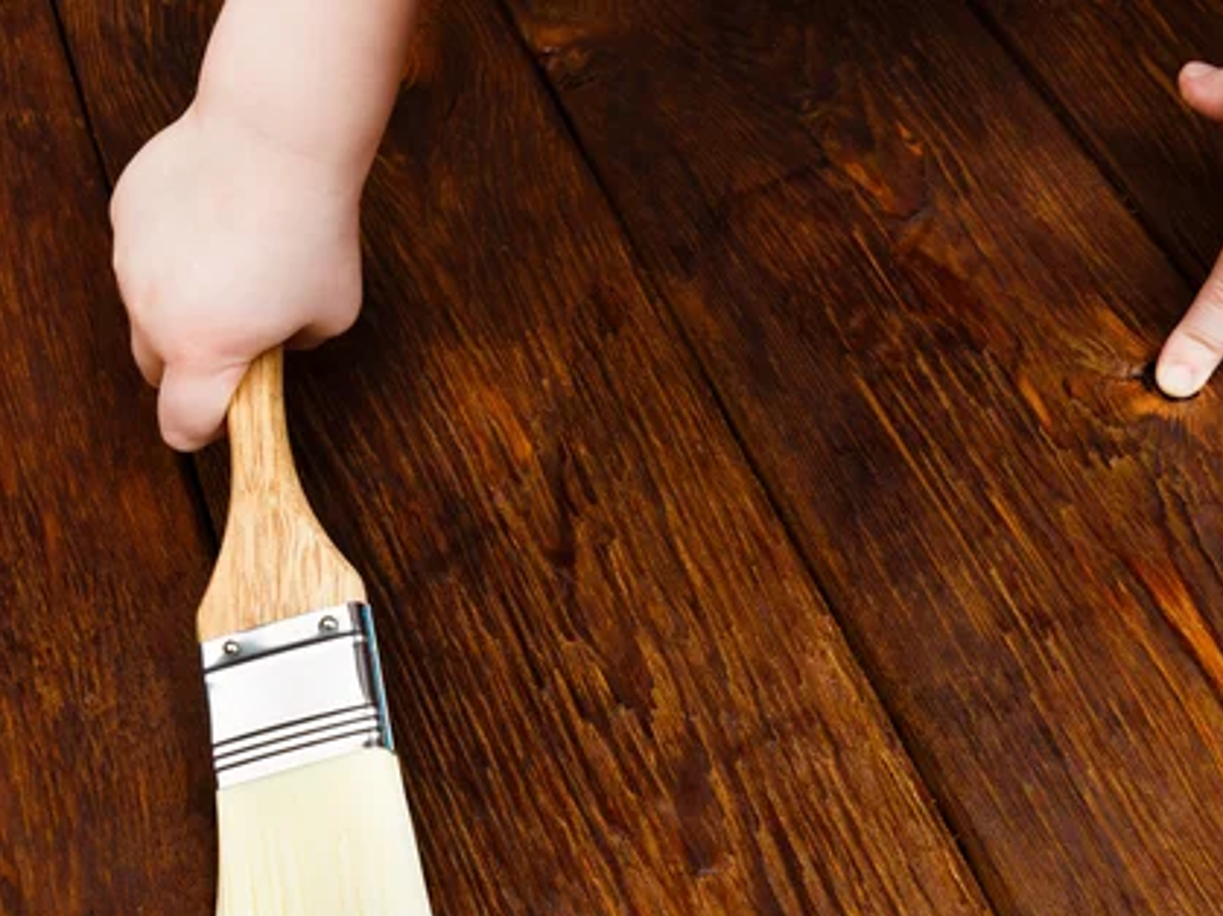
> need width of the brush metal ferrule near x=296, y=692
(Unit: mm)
43
